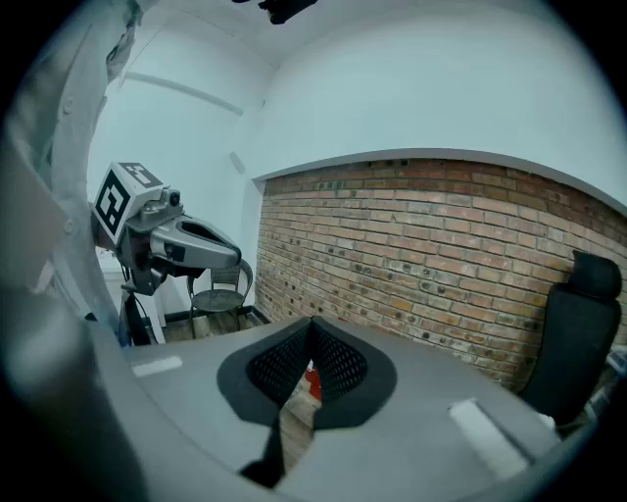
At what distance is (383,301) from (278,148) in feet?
4.195

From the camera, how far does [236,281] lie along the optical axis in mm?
1276

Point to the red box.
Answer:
(311, 379)

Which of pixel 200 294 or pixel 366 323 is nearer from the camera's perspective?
pixel 366 323

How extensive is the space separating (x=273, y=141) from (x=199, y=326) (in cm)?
182.1

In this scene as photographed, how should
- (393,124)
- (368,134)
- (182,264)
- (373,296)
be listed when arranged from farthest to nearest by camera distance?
1. (373,296)
2. (368,134)
3. (393,124)
4. (182,264)

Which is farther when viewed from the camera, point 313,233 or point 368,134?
point 313,233

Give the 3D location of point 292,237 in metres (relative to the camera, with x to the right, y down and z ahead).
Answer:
(-0.167, -0.070, 1.142)

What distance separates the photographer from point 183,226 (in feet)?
0.518

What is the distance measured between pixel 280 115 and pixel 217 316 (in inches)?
81.54

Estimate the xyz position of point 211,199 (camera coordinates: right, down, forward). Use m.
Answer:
(-0.905, -0.416, 1.119)

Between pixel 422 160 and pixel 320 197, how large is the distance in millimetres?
637

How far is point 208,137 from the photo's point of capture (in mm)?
985

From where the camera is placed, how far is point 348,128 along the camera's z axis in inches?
26.00

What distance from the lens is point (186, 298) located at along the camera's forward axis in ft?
3.706

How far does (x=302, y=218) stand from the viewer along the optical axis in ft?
3.527

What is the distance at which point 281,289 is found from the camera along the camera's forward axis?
123.0 centimetres

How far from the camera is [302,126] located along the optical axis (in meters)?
0.868
